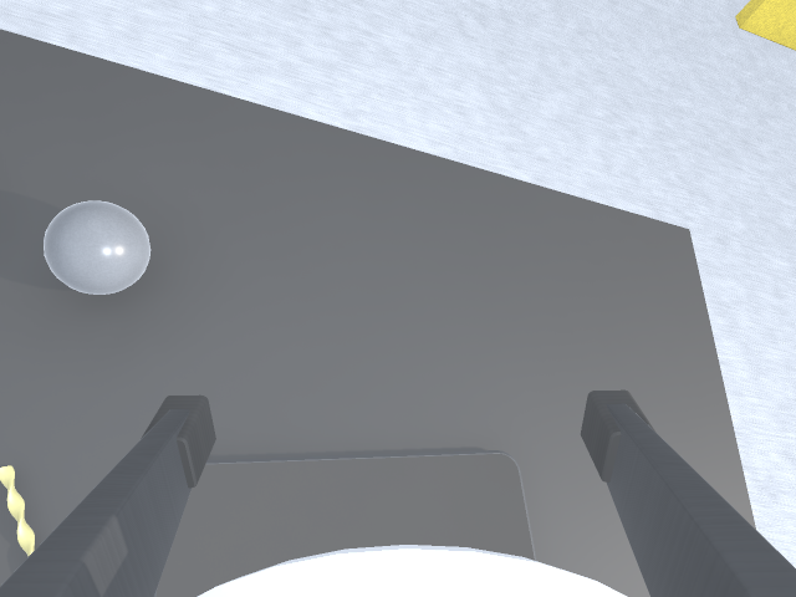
1. What about the ball, within 70 millimeters of the jaw tips?
No.
2. Is the phone left or right of the robot hand?
Left.
3. Which is closer to the hand's fingertips, the spot at pixel <560, 397> or the spot at pixel <449, 363>?
The spot at pixel <449, 363>.
4. What movement along the gripper's own three axes takes its tips to the drill bit (millimeters)?
137 millimeters to the left, 67 millimeters down, 32 millimeters forward.
5. Find the left/right offset of the spot at pixel <131, 379> relative to the tips of the gripper. [millimeters]
112 millimeters to the left.
6. How far forward along the approach axis does the phone sit relative to the gripper's fingertips (millimeters)?
Approx. 50 millimeters.
